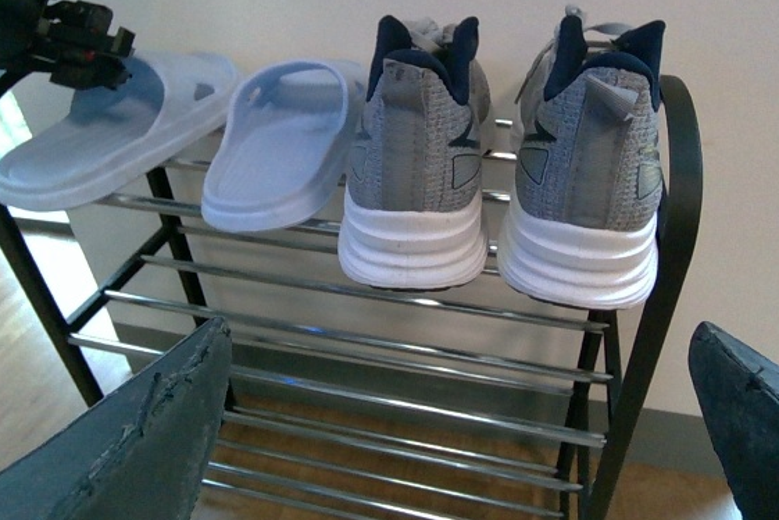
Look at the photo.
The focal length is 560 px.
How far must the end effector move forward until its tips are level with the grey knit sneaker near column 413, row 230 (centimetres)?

Still 16.4 cm.

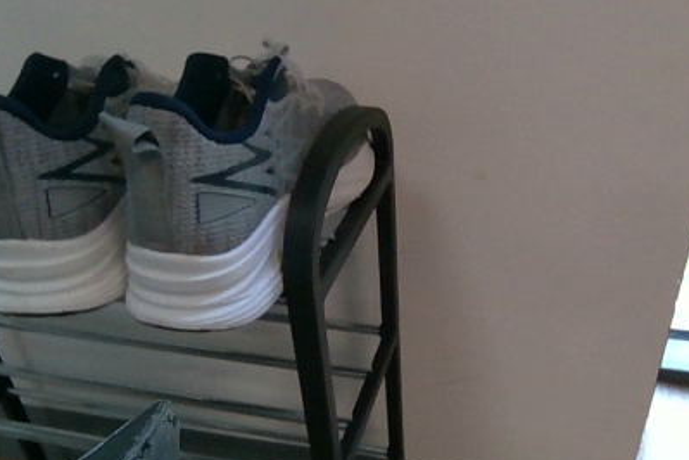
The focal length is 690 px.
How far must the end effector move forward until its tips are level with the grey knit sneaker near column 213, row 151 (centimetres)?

Still 23.5 cm.

